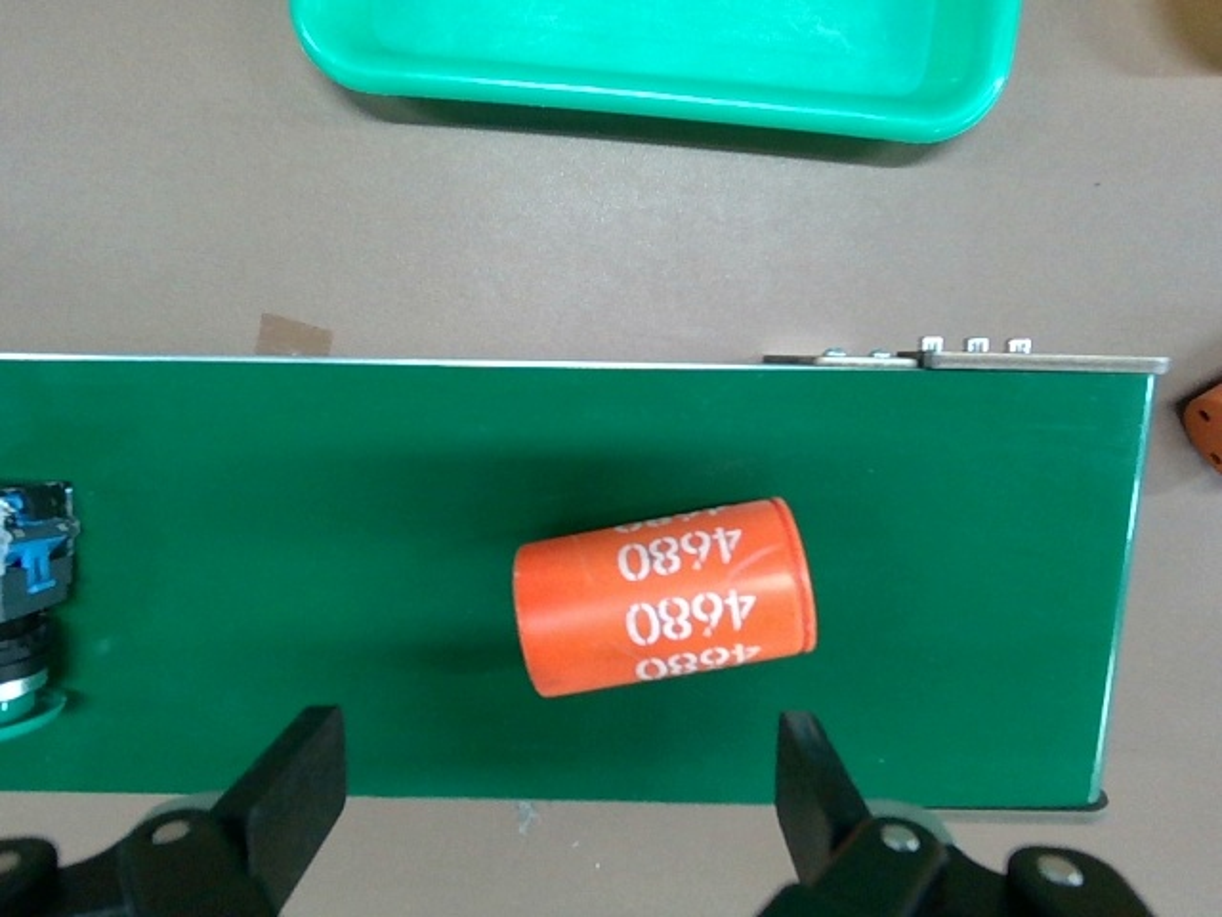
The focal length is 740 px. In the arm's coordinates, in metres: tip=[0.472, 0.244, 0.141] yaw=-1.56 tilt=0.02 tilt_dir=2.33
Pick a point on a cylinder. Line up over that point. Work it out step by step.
Cylinder: at (667, 621)
Spot straight below the gripper: (576, 664)
Offset right in the picture ~ 0.024 m
Offset up in the picture ~ 0.013 m
Picture right, in the arm's axes = (cos(yaw), sin(yaw)) = (cos(-1.56), sin(-1.56)) = (0.011, -1.000)
Picture up, in the arm's axes = (-sin(yaw), cos(yaw)) = (1.000, 0.011)
Move = offset right * picture right + offset up * picture up = 0.024 * (0.011, -1.000) + 0.013 * (1.000, 0.011) = (0.013, -0.024) m
New position = tip + move = (0.472, 0.244) + (0.013, -0.024) = (0.485, 0.220) m
Distance to move = sqrt(0.013**2 + (-0.024)**2) = 0.027 m
Lined up before the move (within 0.02 m)? 0.027 >= 0.02, so no
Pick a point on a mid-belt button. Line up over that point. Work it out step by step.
Mid-belt button: at (29, 602)
Spot straight below the gripper: (576, 664)
Offset right in the picture ~ -0.170 m
Offset up in the picture ~ 0.011 m
Picture right, in the arm's axes = (cos(yaw), sin(yaw)) = (cos(-1.56), sin(-1.56)) = (0.011, -1.000)
Picture up, in the arm's axes = (-sin(yaw), cos(yaw)) = (1.000, 0.011)
Move = offset right * picture right + offset up * picture up = -0.170 * (0.011, -1.000) + 0.011 * (1.000, 0.011) = (0.009, 0.170) m
New position = tip + move = (0.472, 0.244) + (0.009, 0.170) = (0.481, 0.414) m
Distance to move = sqrt(0.009**2 + 0.170**2) = 0.170 m
Lined up before the move (within 0.02 m)? 0.170 >= 0.02, so no
